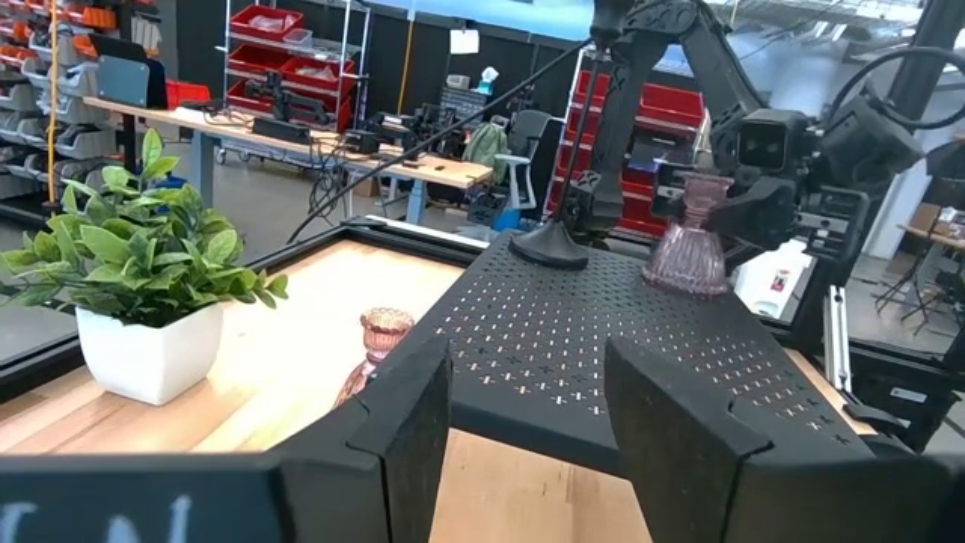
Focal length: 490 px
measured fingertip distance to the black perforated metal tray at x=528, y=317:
17.8 cm
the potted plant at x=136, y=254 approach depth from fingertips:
18.4 cm
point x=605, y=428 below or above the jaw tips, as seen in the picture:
below
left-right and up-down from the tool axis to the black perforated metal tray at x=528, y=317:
1.4 cm right / 6.5 cm down
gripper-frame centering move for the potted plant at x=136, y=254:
22.4 cm left / 3.2 cm down
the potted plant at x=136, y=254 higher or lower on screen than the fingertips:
higher
